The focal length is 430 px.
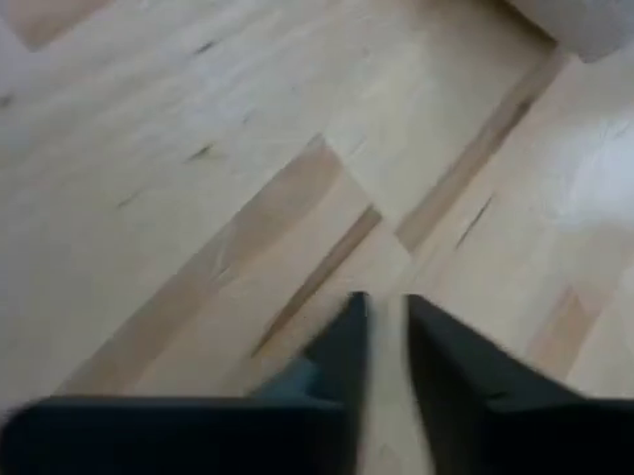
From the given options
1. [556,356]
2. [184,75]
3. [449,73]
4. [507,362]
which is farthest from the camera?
[556,356]

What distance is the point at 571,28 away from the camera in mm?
119

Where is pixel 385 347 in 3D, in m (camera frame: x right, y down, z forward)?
(0.018, 0.029, 0.110)

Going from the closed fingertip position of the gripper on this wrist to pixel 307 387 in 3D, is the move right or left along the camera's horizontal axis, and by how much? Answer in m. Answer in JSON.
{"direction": "left", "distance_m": 0.020}

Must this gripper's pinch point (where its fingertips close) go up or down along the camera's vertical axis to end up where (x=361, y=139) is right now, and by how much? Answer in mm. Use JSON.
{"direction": "up", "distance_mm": 44}

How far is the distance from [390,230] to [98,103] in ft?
0.227

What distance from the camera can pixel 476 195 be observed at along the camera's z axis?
0.122 meters

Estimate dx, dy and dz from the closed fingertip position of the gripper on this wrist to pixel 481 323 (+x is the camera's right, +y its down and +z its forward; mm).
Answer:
(31, 6, 16)

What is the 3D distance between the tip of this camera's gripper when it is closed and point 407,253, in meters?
0.017

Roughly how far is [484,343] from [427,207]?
4.9 cm

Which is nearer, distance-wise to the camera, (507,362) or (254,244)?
(507,362)

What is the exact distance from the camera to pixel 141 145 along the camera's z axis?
0.084 m

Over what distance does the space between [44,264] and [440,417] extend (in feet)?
0.246

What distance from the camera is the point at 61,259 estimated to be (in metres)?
0.079

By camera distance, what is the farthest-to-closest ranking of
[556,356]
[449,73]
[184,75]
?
[556,356]
[449,73]
[184,75]

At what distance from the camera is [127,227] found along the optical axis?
8.5 centimetres

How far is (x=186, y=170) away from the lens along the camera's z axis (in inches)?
3.45

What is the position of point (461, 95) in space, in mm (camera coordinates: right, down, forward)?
(41, -41, 120)

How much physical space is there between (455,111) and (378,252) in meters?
0.047

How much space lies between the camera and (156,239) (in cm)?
8.6

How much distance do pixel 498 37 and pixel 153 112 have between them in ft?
0.340

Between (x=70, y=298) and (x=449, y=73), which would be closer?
(x=70, y=298)

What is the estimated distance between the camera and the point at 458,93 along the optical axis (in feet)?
0.391

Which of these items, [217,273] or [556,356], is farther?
[556,356]

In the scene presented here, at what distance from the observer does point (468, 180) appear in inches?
4.75

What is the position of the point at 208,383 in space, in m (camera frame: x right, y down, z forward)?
(-0.023, 0.031, 0.092)
